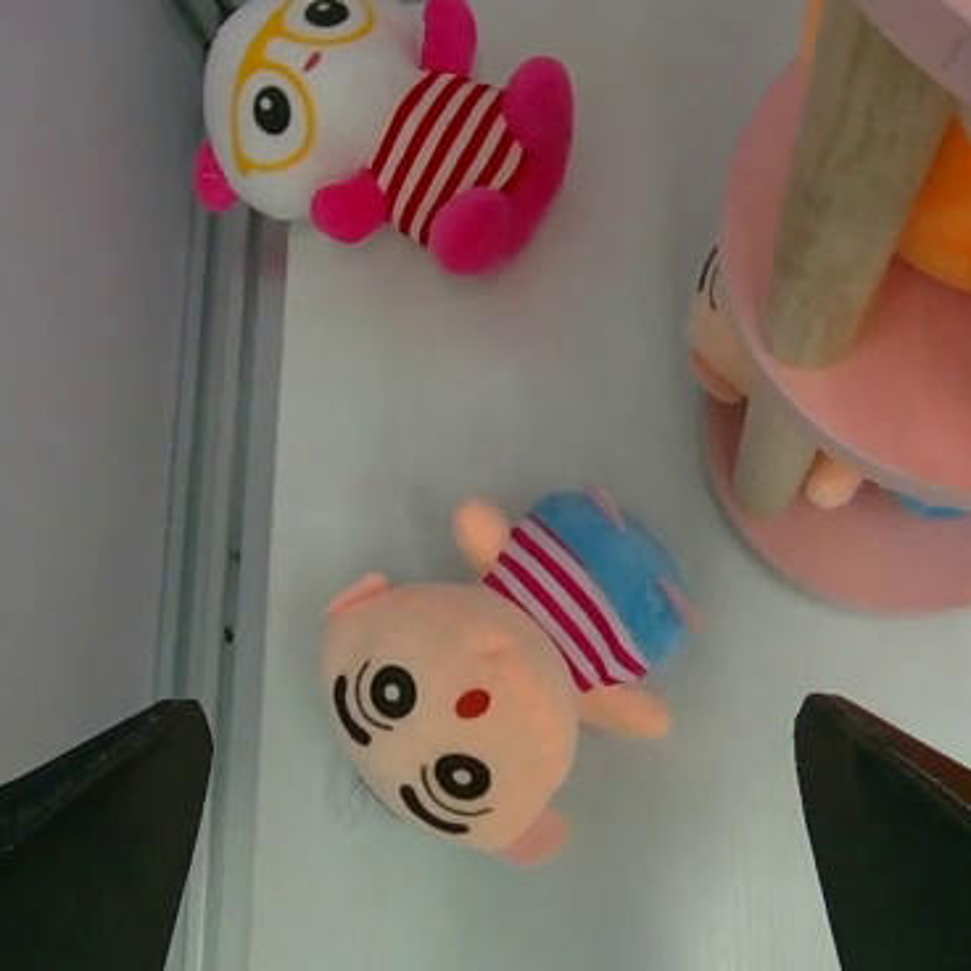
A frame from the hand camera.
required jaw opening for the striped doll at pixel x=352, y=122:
11.6 centimeters.
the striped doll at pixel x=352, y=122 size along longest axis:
18.5 centimeters.
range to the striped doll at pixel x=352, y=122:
49.9 centimeters.
